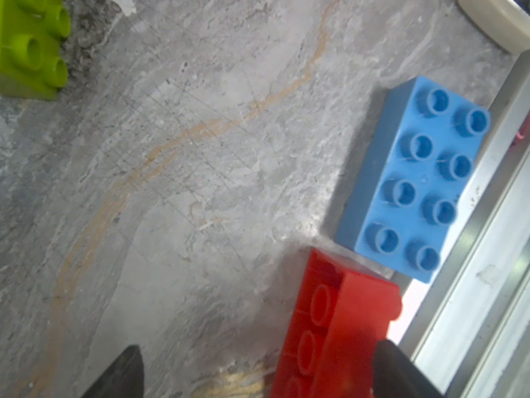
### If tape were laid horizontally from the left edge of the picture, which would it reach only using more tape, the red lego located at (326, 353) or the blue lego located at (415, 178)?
The blue lego.

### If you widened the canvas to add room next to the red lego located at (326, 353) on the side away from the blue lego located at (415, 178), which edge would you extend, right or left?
Left.

